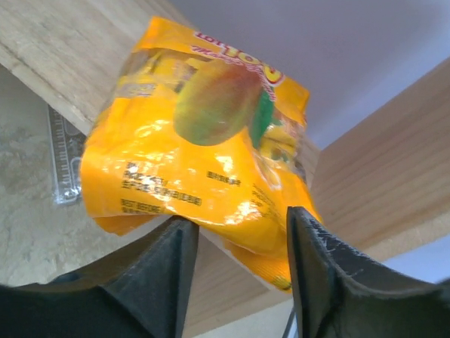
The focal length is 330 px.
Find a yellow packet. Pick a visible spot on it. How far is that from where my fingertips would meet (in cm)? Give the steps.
Where the fingertips would meet: at (243, 214), depth ≈ 14.8 cm
Yellow packet: at (194, 139), depth ≈ 14.2 cm
Ahead = object depth − fingertip depth = 14.2 − 14.8 = -0.6 cm
Right of the fingertips ≈ -2.1 cm
Down from the fingertips ≈ -3.4 cm
Straight-line distance = √(ahead² + right² + down²) = √((-0.6)² + (-2.1)² + (-3.4)²) = 4.0 cm
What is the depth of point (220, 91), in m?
0.168
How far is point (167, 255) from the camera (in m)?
0.097
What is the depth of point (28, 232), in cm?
34.3
